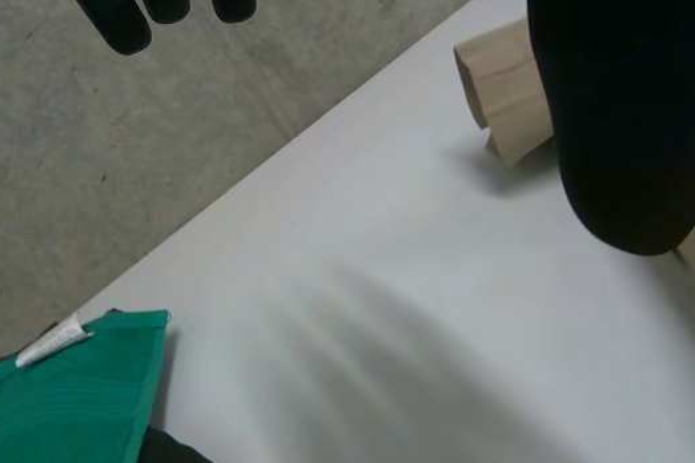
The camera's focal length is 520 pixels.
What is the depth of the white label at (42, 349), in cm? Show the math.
Real span ≈ 5.0 cm
Edges: (16, 366), (80, 326)
Apparent span = √((80 - 16)² + (366 - 326)²) = 75 px
Depth = focal length · real span / apparent span = 520 · 5.0 / 75 = 34.7 cm
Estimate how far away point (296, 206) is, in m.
0.50
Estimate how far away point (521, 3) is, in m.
0.62
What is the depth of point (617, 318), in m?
0.23
